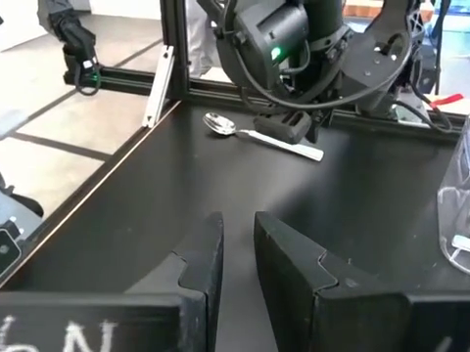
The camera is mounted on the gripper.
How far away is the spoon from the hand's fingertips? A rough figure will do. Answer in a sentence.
It's 437 mm.

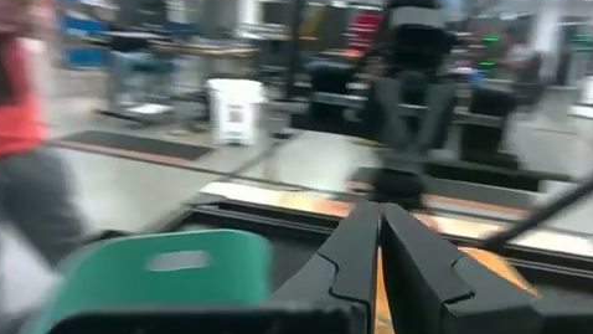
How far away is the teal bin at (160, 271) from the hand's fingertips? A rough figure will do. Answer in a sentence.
It's 399 mm.

